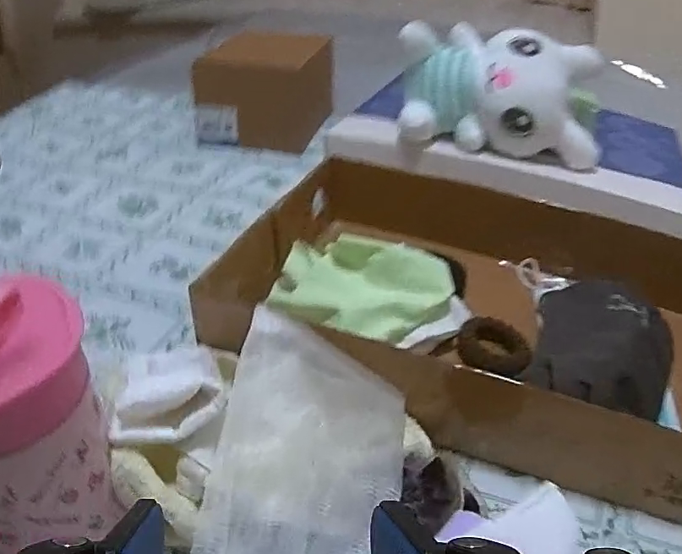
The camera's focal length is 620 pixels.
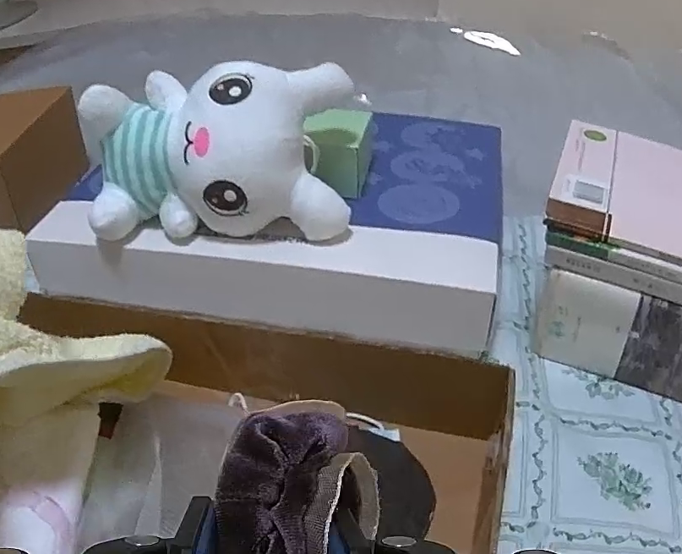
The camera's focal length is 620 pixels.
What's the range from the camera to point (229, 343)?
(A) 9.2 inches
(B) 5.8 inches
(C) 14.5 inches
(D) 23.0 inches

(C)

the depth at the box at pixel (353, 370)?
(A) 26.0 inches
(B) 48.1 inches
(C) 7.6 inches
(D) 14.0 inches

(D)

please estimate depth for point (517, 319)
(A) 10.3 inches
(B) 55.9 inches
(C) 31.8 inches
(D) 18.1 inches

(D)

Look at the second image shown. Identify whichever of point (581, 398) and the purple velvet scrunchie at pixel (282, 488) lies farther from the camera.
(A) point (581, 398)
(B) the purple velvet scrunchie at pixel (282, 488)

(A)

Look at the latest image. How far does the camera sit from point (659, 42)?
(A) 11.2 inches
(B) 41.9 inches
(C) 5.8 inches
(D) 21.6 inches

(B)

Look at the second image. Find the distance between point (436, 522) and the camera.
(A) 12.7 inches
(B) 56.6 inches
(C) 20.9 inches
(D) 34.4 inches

(A)

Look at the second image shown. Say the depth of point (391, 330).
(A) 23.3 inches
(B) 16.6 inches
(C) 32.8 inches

(B)

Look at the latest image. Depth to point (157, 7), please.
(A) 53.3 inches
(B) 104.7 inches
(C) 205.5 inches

(A)

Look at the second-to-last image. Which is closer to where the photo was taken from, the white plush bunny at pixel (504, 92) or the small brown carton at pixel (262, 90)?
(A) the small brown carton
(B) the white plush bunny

(B)

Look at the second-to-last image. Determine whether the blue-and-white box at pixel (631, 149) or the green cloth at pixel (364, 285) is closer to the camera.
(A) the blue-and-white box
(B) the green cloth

(B)

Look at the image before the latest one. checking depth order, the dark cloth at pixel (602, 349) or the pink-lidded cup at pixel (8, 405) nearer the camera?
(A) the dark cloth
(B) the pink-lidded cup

(B)

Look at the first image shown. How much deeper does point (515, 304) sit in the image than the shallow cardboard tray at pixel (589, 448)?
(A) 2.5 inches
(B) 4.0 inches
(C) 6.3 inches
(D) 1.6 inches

(C)

